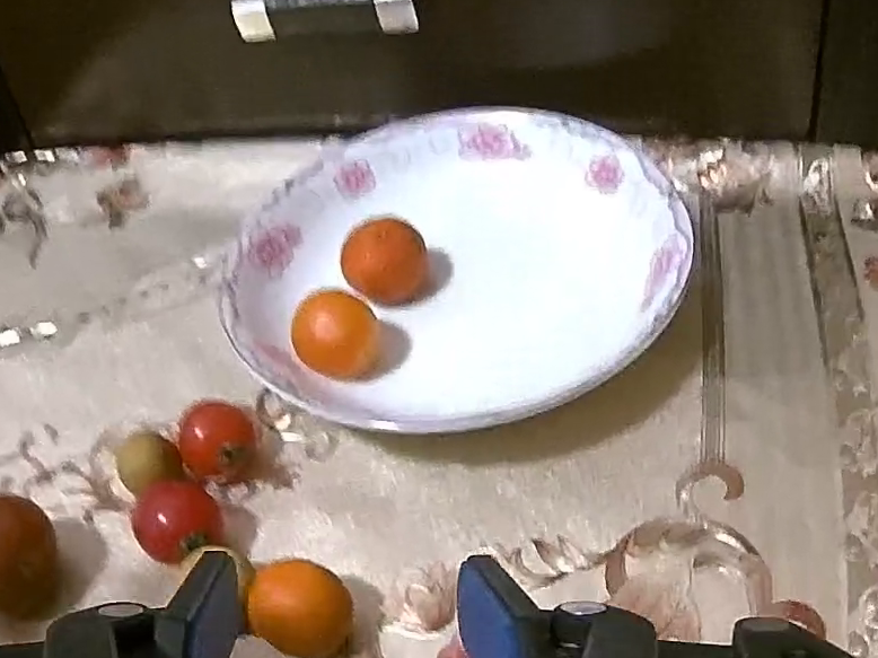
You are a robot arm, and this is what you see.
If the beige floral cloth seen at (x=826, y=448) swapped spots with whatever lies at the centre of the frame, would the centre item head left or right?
Right
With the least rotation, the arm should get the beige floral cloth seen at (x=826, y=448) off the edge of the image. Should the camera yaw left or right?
Left
